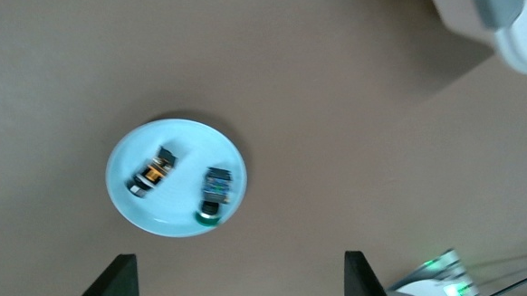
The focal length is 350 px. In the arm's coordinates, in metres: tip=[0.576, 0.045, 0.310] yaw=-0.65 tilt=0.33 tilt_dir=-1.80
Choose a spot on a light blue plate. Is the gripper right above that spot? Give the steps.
Light blue plate: at (165, 213)
Spot straight below the gripper: (221, 81)
Error right in the image ≈ -0.096 m
Error up in the image ≈ -0.191 m
Image right, in the arm's axes = (cos(yaw), sin(yaw)) = (cos(-0.65), sin(-0.65)) = (0.796, -0.605)
Image up, in the arm's axes = (-sin(yaw), cos(yaw)) = (0.605, 0.796)
Move = error right × image right + error up × image up = -0.096 × (0.796, -0.605) + (-0.191) × (0.605, 0.796) = (-0.192, -0.094) m
New position = tip + move = (0.576, 0.045) + (-0.192, -0.094) = (0.384, -0.049) m
Distance to move = √((-0.192)² + (-0.094)²) = 0.214 m
Lined up (within 0.02 m)? 0.214 ≥ 0.02, so no
